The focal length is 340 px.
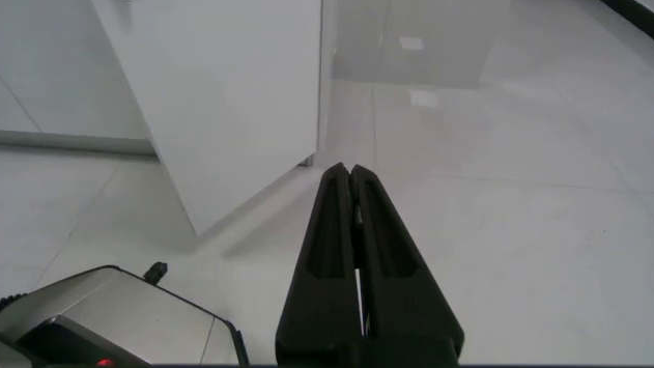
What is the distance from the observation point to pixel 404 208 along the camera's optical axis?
92.5 cm

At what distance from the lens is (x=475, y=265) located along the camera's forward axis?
815 millimetres

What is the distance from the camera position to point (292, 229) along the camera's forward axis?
873mm

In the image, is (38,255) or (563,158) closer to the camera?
(38,255)

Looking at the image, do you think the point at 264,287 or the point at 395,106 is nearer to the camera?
the point at 264,287

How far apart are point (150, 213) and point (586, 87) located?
1.685 metres

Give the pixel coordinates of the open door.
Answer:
(234, 91)

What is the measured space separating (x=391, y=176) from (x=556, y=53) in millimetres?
1220

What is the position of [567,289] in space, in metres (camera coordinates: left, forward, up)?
(-0.561, 0.779, -0.247)

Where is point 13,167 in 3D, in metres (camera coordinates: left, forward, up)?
(0.949, 1.012, 0.051)

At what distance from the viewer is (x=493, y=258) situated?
829mm

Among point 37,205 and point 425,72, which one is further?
point 425,72

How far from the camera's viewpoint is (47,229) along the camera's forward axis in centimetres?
86.3

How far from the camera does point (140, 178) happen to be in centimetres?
98.6

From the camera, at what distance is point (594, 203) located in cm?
95.5

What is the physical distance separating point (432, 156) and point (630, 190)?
1.902 ft

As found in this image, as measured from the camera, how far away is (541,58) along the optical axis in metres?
1.546

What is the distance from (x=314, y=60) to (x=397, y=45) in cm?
70.0
